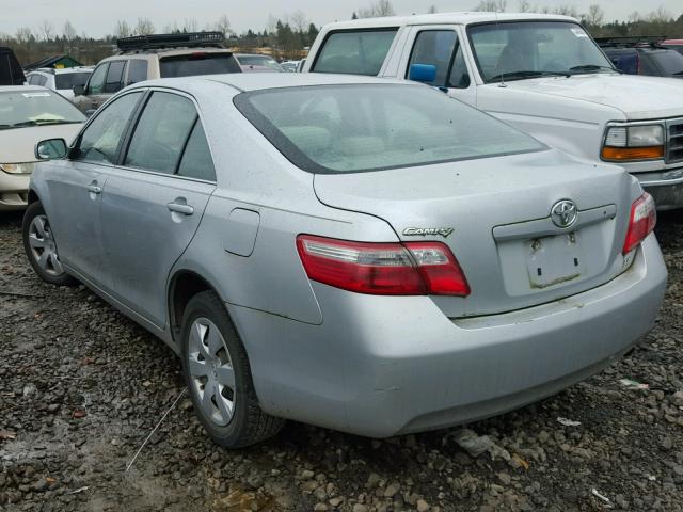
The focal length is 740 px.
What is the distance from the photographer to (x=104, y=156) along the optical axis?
169 inches

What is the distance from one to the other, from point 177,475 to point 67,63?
32.4m

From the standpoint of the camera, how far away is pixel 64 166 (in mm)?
4758

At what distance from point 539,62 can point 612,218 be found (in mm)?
4070

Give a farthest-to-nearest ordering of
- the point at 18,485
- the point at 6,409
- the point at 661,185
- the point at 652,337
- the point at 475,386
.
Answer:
1. the point at 661,185
2. the point at 652,337
3. the point at 6,409
4. the point at 18,485
5. the point at 475,386

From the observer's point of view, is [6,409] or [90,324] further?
[90,324]

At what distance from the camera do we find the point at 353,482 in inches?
116

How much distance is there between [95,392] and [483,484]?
2.05m

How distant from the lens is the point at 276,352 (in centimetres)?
271

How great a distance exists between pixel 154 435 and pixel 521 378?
171 cm

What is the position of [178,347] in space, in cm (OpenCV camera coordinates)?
(-78, 44, 354)

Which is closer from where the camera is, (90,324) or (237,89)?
(237,89)

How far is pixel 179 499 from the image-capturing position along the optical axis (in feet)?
9.48

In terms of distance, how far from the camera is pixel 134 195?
3.69 meters

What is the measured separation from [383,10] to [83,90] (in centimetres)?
3379

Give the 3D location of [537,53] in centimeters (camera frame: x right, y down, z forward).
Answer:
(176, -182, 663)

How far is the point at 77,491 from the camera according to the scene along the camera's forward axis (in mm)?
2953

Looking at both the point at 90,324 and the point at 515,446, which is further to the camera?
the point at 90,324

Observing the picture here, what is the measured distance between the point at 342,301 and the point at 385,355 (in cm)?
23

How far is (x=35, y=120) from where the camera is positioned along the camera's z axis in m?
8.66

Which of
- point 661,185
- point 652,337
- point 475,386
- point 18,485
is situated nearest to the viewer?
point 475,386

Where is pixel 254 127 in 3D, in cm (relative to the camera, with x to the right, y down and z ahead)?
(-37, -54, 311)

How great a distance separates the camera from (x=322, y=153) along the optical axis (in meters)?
3.01
